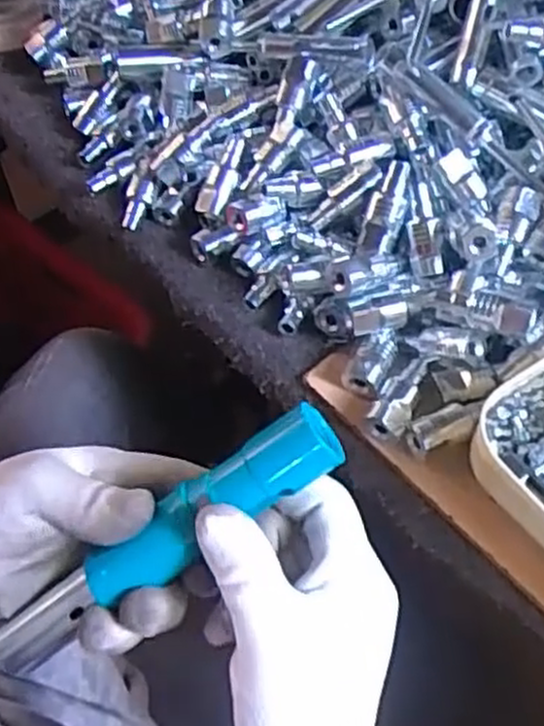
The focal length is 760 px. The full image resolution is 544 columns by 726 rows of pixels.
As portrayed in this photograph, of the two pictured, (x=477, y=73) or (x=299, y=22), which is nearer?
(x=477, y=73)

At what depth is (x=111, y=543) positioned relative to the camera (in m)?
0.326

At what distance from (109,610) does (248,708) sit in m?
0.073

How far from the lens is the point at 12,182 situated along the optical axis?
1013 millimetres

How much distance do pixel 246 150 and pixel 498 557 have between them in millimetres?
293

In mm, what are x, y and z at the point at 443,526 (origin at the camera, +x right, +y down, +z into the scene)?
(89, 84, 409)

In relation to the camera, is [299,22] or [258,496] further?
[299,22]

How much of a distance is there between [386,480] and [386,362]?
6.7cm

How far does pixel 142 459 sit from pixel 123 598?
0.223ft

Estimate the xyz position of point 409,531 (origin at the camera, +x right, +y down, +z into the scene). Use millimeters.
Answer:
(73, 89, 420)

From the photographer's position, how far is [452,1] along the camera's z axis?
47.4cm

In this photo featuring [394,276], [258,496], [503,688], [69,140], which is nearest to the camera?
[258,496]

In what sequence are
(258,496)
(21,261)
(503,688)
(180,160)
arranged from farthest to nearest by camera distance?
(21,261) > (503,688) > (180,160) > (258,496)

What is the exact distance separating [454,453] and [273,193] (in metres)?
0.187

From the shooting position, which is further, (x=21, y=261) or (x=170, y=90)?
(x=21, y=261)

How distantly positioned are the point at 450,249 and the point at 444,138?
0.231ft

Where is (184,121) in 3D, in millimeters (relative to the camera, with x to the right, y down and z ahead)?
(-61, -169, 520)

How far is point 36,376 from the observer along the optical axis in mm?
599

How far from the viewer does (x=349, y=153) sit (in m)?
0.458

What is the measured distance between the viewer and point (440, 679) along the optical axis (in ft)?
2.592

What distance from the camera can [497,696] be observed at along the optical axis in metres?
0.779

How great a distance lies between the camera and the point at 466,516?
0.403m

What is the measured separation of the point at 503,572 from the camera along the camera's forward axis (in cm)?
38.9
